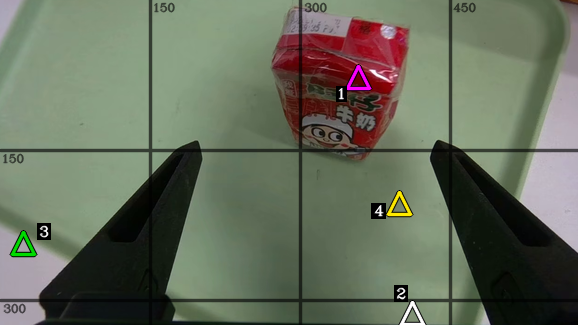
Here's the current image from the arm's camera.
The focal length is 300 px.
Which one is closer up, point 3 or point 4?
point 4

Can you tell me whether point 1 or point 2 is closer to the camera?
point 1

